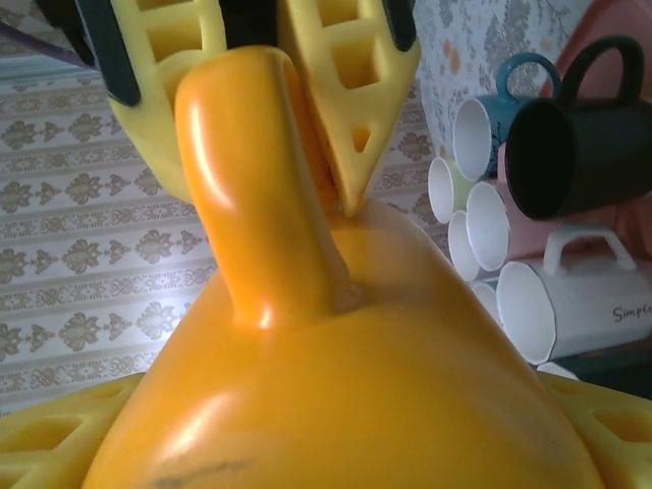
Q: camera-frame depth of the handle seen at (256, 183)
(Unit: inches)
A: Around 2.0 in
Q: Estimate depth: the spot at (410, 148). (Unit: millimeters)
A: Around 828 mm
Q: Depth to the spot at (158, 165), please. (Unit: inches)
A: Around 3.3 in
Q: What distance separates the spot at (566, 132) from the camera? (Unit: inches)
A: Around 12.1 in
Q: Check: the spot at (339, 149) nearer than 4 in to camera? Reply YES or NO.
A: YES
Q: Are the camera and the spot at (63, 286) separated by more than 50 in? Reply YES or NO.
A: NO
